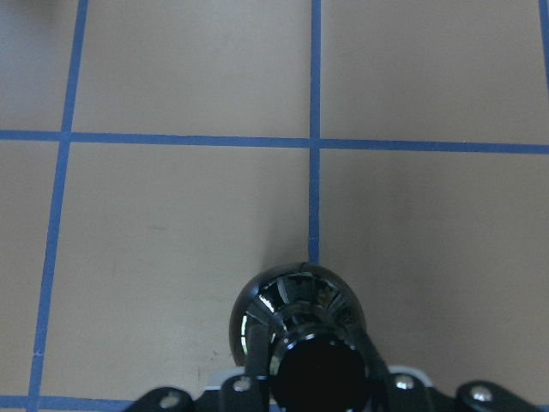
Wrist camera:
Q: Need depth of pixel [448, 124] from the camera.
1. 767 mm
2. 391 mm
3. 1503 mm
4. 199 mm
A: 2.
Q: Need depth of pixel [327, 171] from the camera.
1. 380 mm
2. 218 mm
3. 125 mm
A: 1.
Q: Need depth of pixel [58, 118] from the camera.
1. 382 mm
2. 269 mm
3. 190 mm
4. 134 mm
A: 1.
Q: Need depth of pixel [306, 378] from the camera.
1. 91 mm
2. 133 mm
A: 2.
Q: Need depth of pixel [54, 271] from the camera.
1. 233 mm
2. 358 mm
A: 2.
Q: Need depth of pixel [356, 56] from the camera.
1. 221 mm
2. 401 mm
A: 2.
